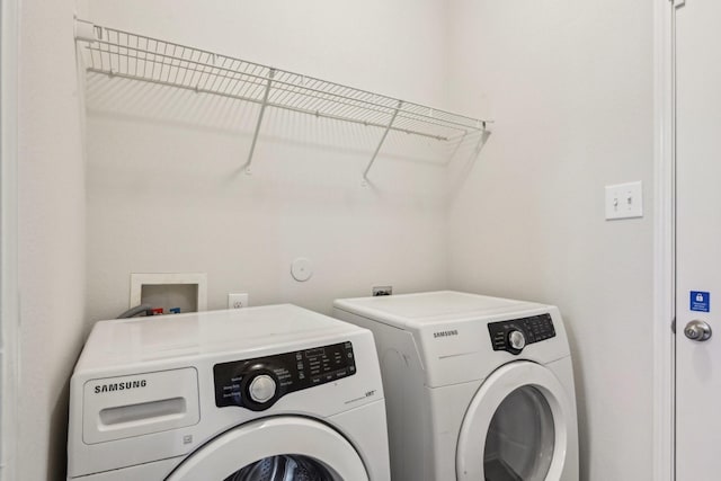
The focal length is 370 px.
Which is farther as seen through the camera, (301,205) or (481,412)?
(301,205)

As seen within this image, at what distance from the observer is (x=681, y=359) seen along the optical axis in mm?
1111

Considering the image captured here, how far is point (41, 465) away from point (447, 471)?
2.94ft

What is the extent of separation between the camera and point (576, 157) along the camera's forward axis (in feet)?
4.58

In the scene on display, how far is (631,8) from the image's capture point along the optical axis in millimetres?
1243

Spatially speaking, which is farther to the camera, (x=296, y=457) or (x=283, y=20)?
(x=283, y=20)

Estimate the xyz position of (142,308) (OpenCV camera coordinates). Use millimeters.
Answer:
(-733, 227, 1235)

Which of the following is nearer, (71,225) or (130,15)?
(71,225)

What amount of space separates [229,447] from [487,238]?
1425mm

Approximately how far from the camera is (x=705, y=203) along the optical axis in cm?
106

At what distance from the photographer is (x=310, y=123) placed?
1638mm

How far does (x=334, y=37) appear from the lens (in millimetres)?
1693

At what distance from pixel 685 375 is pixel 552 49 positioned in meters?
1.26

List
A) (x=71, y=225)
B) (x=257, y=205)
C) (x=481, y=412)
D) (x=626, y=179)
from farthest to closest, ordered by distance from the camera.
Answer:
(x=257, y=205), (x=626, y=179), (x=481, y=412), (x=71, y=225)

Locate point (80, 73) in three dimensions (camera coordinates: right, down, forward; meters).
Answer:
(-0.79, -0.47, 1.04)

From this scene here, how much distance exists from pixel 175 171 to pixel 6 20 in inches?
43.7

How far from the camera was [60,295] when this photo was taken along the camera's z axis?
0.72m

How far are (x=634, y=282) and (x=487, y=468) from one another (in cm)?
80

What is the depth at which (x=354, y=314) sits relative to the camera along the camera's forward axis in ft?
4.52

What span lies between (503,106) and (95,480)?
185 centimetres

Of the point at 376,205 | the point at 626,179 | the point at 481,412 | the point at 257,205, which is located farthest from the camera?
the point at 376,205

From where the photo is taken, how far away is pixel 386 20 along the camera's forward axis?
1.86 m

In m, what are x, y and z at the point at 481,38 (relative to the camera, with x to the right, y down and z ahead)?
(0.60, -1.00, 1.82)
